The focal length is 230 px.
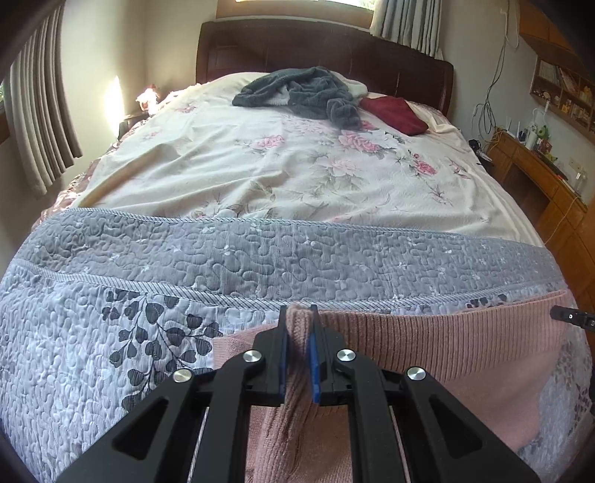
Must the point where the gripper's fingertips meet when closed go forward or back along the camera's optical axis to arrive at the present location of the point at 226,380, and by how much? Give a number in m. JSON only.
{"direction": "back", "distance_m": 0.069}

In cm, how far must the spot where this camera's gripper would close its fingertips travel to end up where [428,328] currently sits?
9.4

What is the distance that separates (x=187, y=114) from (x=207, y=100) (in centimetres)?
20.5

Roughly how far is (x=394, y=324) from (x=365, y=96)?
1.297 m

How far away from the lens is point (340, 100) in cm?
75.0

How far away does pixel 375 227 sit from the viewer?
0.428 meters

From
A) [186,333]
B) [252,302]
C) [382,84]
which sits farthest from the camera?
[382,84]

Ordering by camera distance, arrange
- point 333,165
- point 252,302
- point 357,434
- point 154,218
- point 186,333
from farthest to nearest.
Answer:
1. point 333,165
2. point 154,218
3. point 252,302
4. point 186,333
5. point 357,434

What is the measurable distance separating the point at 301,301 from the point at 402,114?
1.093m

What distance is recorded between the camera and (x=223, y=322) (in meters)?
0.276

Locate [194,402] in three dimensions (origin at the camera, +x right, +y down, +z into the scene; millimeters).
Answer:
(-32, 47, 56)

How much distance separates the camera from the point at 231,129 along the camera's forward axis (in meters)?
0.644

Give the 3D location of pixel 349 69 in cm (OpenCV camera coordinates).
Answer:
(33.4, -118.4, 109.4)

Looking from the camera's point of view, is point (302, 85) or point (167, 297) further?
point (302, 85)

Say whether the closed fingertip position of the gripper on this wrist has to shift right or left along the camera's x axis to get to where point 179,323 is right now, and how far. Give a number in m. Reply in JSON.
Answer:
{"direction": "left", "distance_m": 0.146}

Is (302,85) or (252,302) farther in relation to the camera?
(302,85)

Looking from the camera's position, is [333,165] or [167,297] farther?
[333,165]

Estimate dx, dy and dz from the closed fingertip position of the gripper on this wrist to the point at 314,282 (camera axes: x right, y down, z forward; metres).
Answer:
(0.026, 0.009, 0.214)

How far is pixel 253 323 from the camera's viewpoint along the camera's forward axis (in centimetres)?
28.5

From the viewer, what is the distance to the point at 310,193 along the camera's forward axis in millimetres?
488

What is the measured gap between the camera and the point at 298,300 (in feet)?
1.051

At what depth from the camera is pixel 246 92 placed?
2.700ft

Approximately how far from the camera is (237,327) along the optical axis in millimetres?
275

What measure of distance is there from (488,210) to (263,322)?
0.741 metres

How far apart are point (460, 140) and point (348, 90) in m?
0.688

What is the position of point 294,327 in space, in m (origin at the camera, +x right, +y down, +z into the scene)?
(-0.001, 0.041, 0.121)

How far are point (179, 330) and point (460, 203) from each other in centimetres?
74.2
